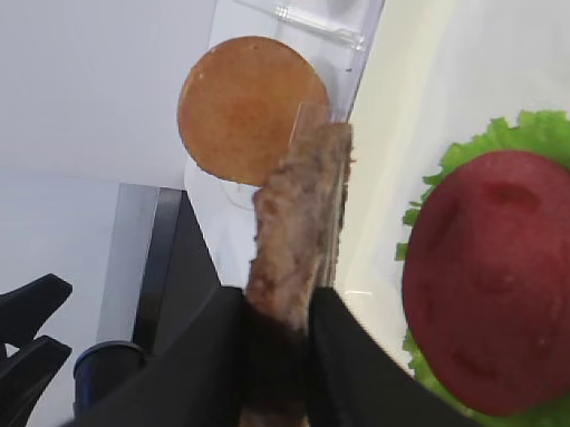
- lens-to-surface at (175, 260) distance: 0.835 metres
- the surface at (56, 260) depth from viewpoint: 1.367 metres
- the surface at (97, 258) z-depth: 1.404 metres
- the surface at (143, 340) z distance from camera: 0.955 metres
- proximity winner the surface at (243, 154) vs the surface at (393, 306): the surface at (393, 306)
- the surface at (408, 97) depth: 0.273 metres
